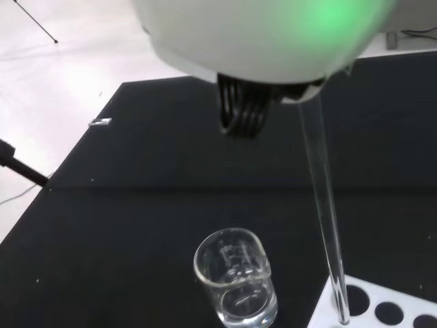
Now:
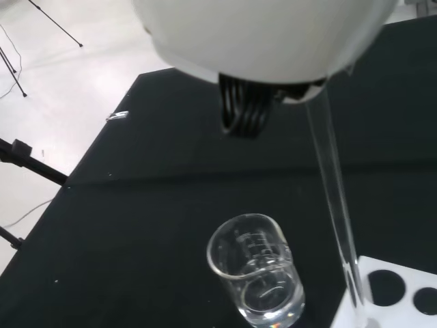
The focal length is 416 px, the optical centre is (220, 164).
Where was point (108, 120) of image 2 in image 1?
[90, 126]
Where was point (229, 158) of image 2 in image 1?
[210, 172]
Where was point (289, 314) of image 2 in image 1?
[264, 321]
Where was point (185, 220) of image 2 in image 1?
[167, 228]
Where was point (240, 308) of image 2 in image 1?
[219, 313]
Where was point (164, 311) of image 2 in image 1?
[145, 315]
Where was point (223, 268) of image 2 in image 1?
[206, 274]
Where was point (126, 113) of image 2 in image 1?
[109, 119]
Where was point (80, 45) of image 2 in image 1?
[56, 41]
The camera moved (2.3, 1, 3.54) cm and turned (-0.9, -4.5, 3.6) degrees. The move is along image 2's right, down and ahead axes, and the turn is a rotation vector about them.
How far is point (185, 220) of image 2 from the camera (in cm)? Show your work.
Match in image 1: (167, 228)
Lens distortion: small
With the camera's turn undone = (167, 228) rotated by (0.9, 4.5, -3.6) degrees = (204, 223)
Parallax in x = 204 - 185 = 19 px
Pixels from centre = 204 - 220 = -16 px
Depth = (focal length * move right - pixels from centre * move ahead) / parallax = (416 * 2.3 - (-16) * 3.54) / 19 = (956.8 - (-56.64)) / 19 = 1013.44 / 19 = 53.3 cm
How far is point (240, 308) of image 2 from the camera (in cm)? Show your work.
Match in image 1: (219, 313)
Lens distortion: small
With the camera's turn undone = (219, 313) rotated by (0.9, 4.5, -3.6) degrees = (261, 305)
Parallax in x = 261 - 240 = 21 px
Pixels from centre = 261 - 220 = 41 px
Depth = (focal length * move right - pixels from centre * move ahead) / parallax = (416 * 2.3 - 41 * 3.54) / 21 = (956.8 - 145.14) / 21 = 811.66 / 21 = 38.7 cm
